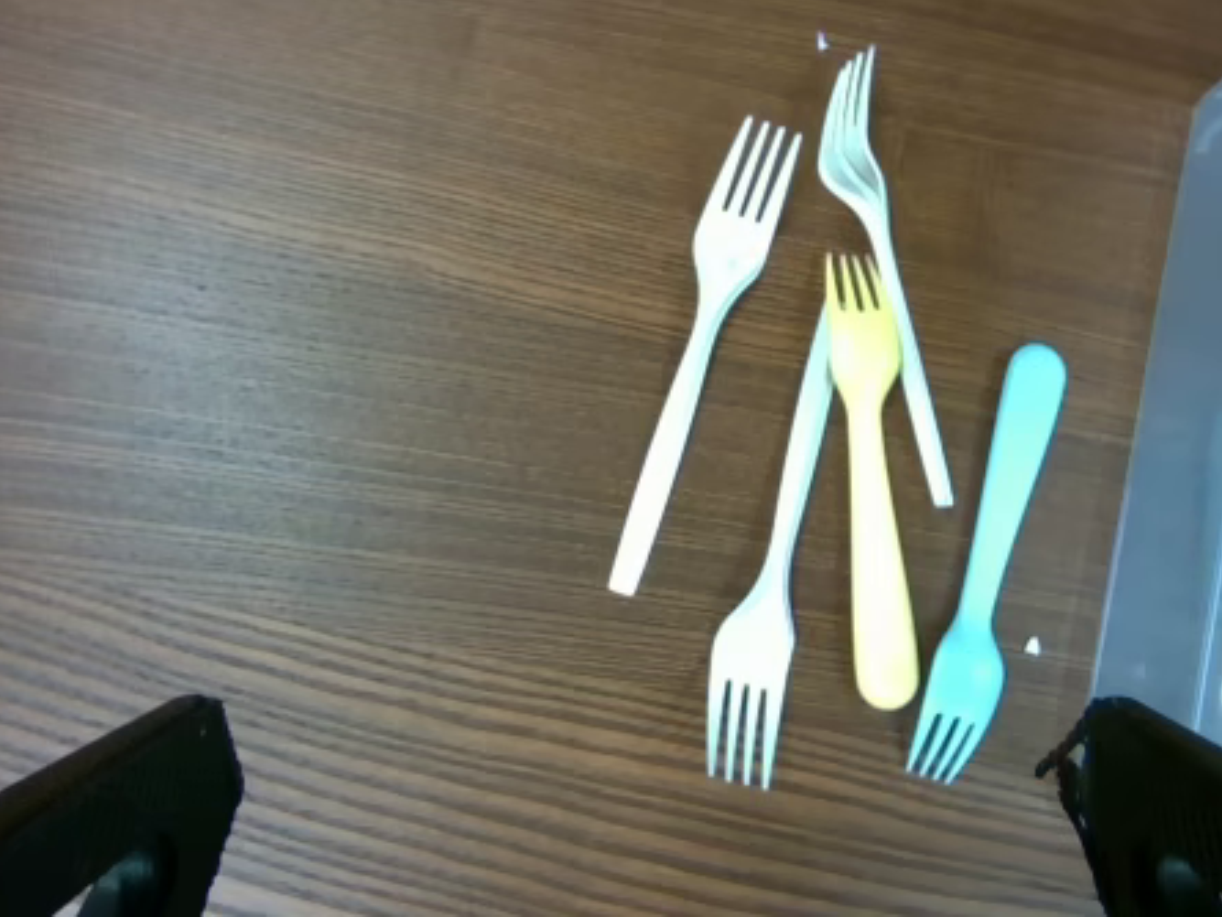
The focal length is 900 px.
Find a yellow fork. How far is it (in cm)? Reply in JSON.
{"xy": [860, 314], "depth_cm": 31.5}
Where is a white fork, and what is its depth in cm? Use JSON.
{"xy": [737, 226], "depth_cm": 31.7}
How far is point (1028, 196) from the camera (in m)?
0.331
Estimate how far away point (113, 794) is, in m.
0.075
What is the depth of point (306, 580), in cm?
29.2
